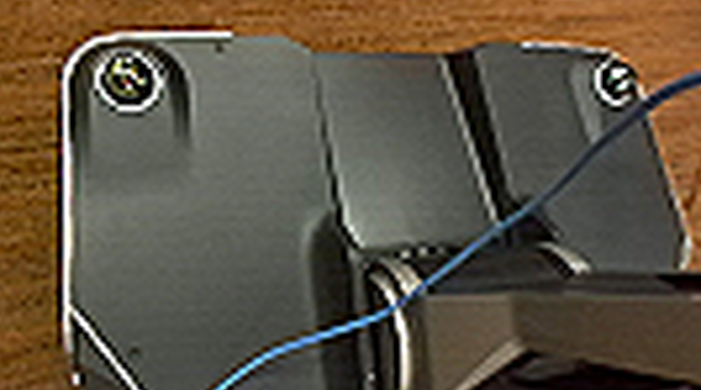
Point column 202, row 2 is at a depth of 0.762 metres.
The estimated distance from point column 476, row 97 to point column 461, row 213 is 0.136 metres.
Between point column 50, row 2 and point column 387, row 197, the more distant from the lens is point column 50, row 2.
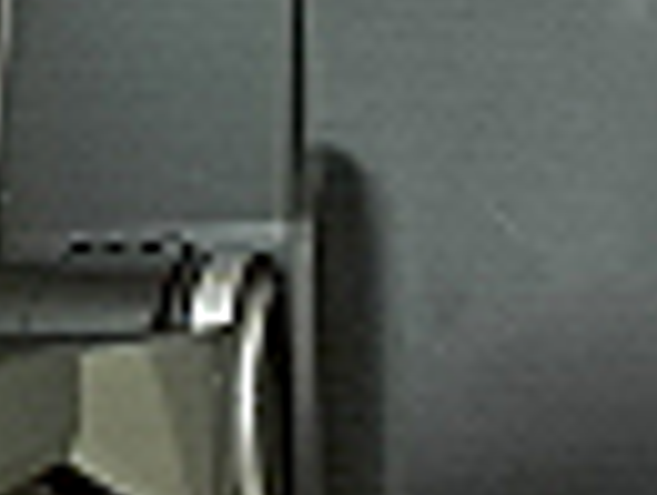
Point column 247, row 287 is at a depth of 0.341 metres.
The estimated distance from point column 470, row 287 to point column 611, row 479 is 0.094 metres.
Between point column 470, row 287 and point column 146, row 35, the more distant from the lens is point column 146, row 35.
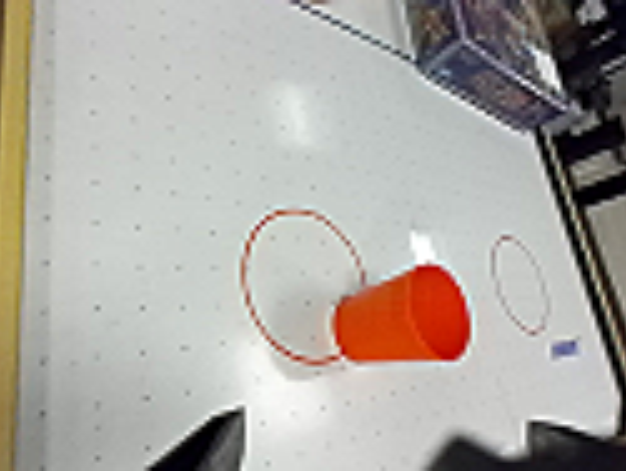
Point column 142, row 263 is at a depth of 0.292 metres.
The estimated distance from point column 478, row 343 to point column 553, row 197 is 0.386 metres.
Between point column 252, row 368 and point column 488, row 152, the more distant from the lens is point column 488, row 152.
